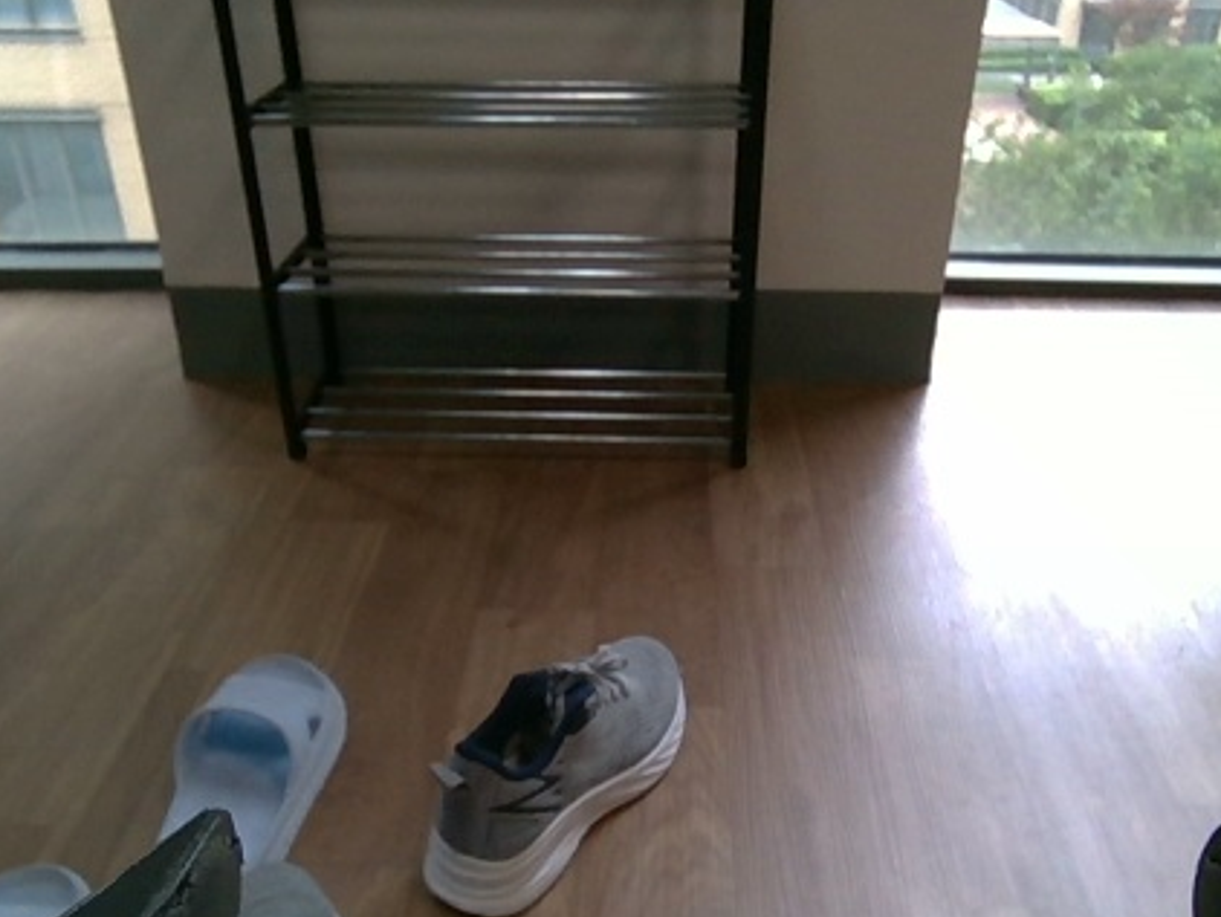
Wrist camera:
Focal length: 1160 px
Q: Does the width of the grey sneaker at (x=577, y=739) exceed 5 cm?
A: Yes.
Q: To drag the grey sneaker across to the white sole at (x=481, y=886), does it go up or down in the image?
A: Down.
